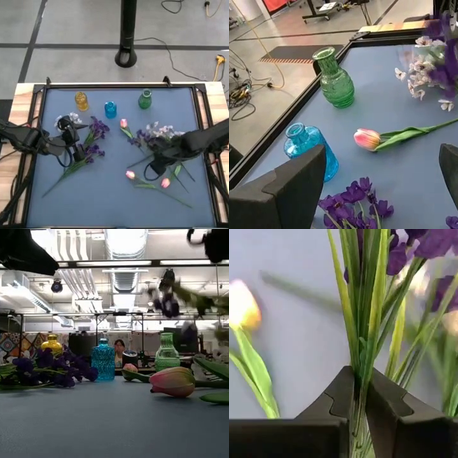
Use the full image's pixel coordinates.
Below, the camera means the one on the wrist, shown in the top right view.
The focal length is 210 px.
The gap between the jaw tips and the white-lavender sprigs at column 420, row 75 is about 358 millimeters.
